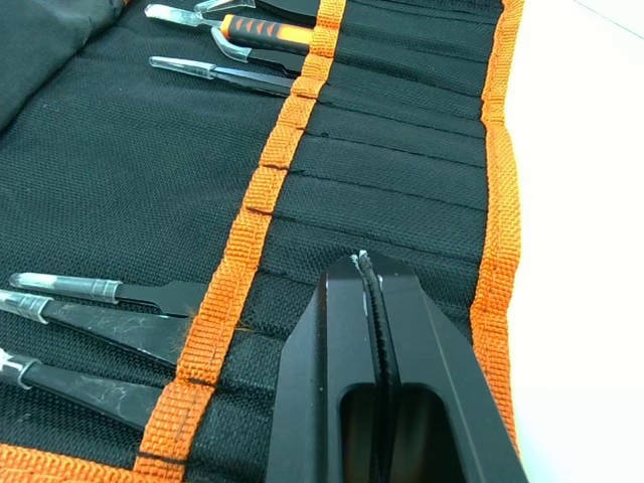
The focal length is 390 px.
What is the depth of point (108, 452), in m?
0.081
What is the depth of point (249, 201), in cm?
11.7
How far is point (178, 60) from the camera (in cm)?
15.7
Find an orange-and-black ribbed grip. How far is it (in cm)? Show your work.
Location: (245, 30)
Endpoints: (220, 27), (309, 42)
Span in pixels = √((309 - 220)² + (42 - 27)²) = 90 px
Actual span ≈ 3.9 cm
Distance from the camera = focal length × actual span / span in pixels = 390 × 3.9 / 90 = 16.9 cm
